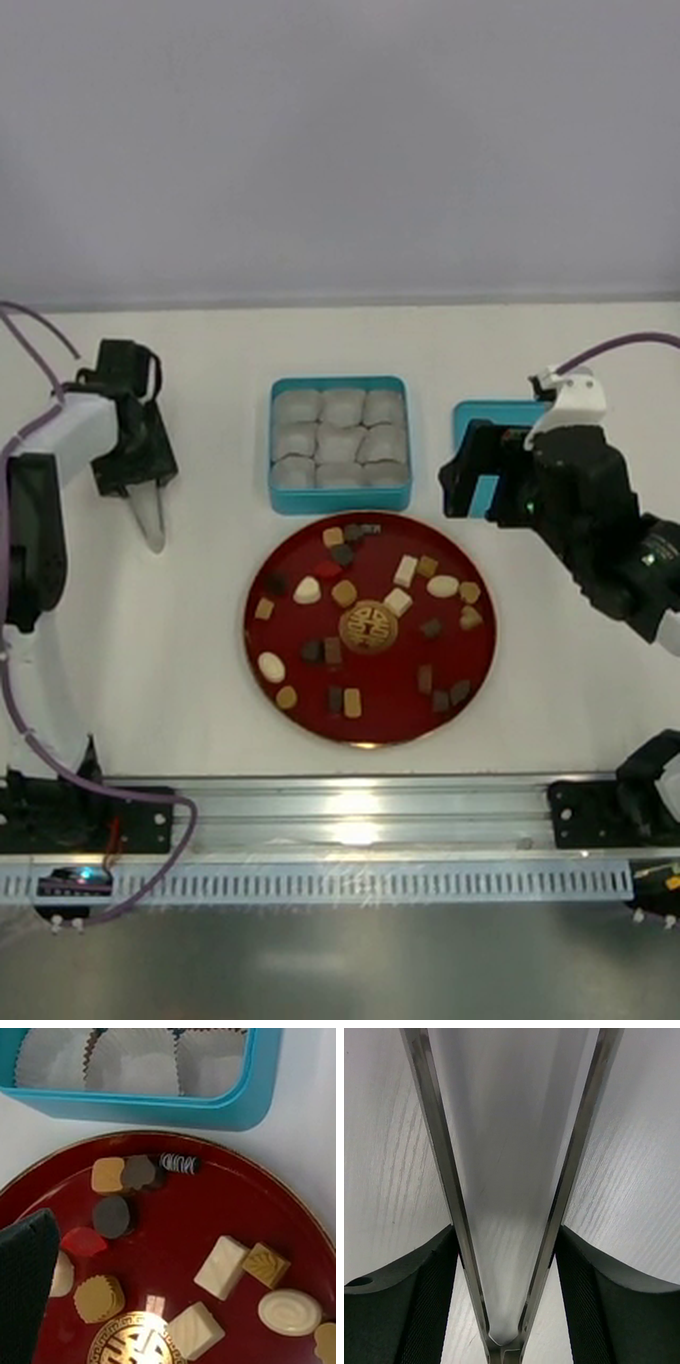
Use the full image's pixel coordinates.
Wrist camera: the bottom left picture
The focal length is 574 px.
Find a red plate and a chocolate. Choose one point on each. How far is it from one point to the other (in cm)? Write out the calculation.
Red plate: pixel (222, 1192), depth ≈ 36.9 cm
Chocolate: pixel (221, 1265), depth ≈ 34.5 cm
Gap across the image ≈ 4.3 cm
Depth gap = 36.9 - 34.5 = 2.4 cm
Distance = √(gap across the image² + depth gap²) = √(4.3² + 2.4²) = 4.9 cm
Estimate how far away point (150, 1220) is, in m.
0.379
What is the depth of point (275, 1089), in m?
0.379
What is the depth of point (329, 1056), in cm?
37.3
